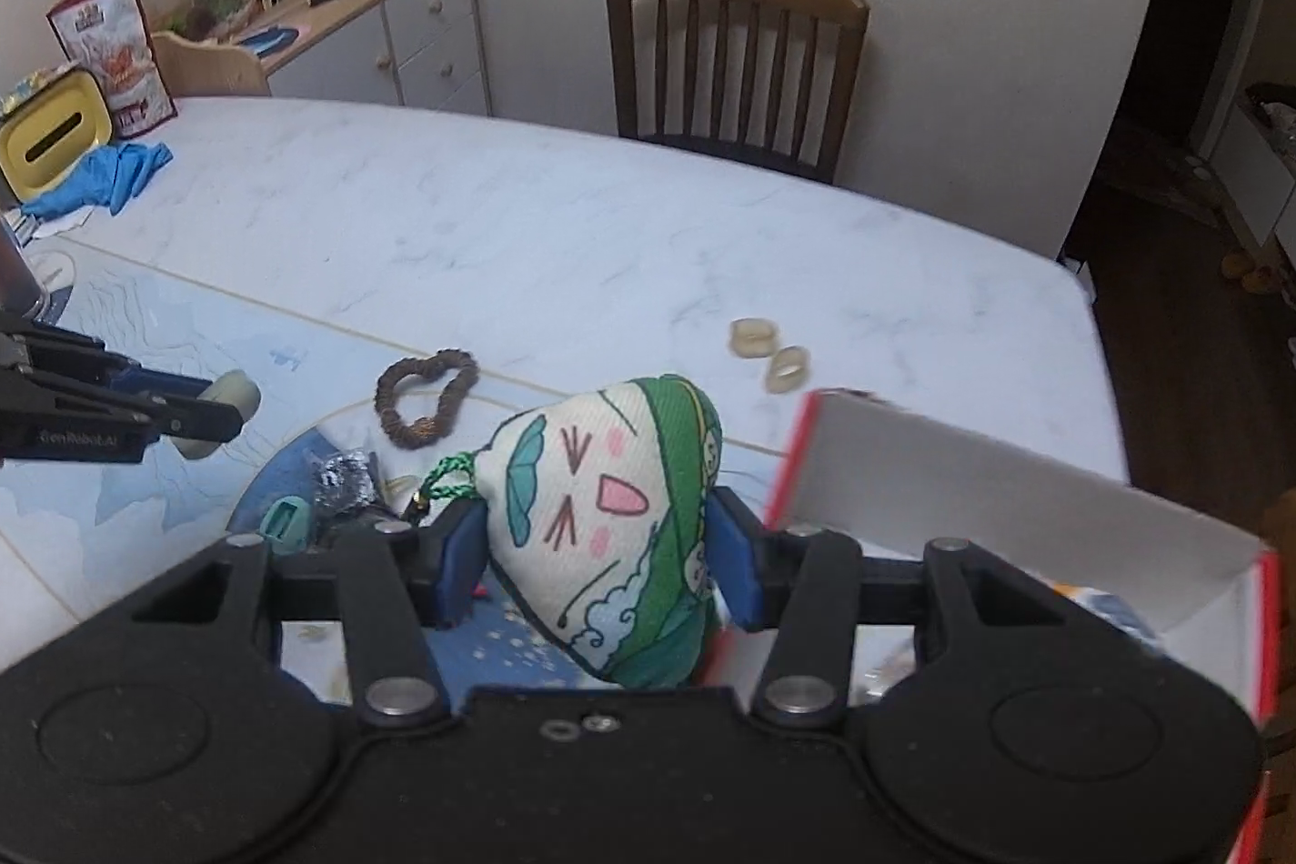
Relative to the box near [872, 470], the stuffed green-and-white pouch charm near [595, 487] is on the left in the image.
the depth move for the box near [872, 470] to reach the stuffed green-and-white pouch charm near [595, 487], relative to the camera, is closer
